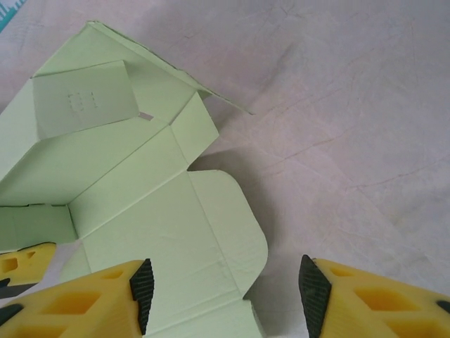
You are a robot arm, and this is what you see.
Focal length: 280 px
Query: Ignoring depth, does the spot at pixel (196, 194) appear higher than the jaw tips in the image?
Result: yes
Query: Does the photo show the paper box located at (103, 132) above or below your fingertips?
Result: above
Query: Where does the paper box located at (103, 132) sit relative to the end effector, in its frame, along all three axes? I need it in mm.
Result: left: 86 millimeters, then up: 10 millimeters, then forward: 119 millimeters
